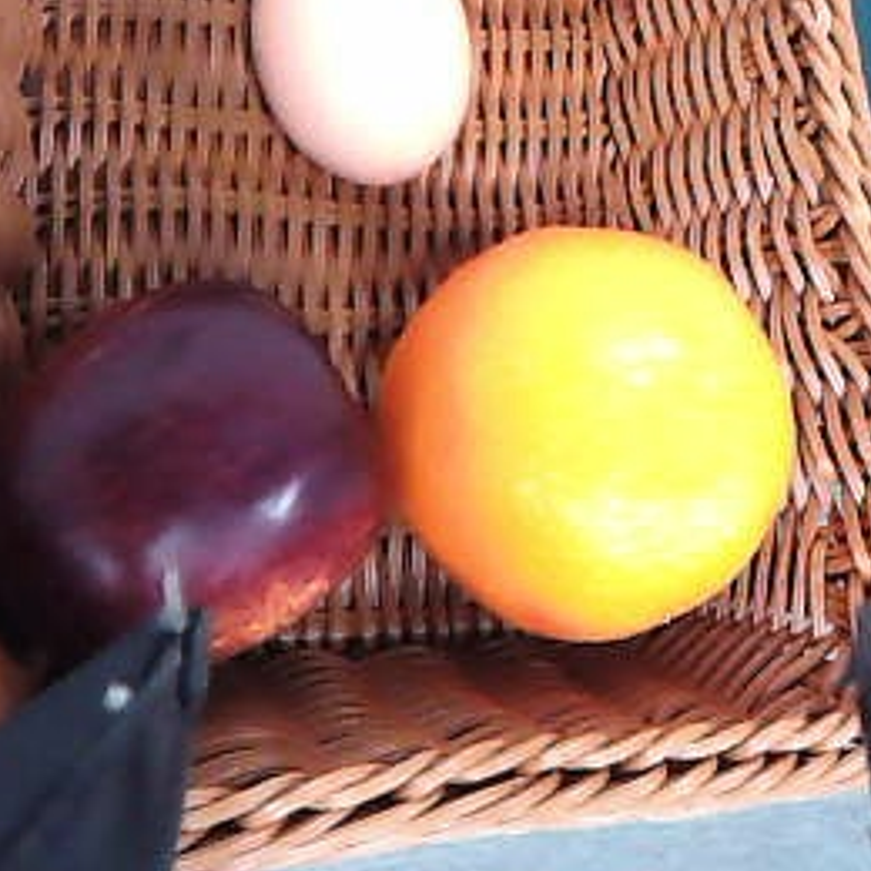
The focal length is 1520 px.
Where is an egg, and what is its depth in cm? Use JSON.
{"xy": [356, 18], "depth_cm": 29.6}
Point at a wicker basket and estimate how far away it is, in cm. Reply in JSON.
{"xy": [51, 142], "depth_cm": 30.4}
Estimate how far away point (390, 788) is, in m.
0.235
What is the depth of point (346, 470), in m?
0.249
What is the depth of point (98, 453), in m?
0.232
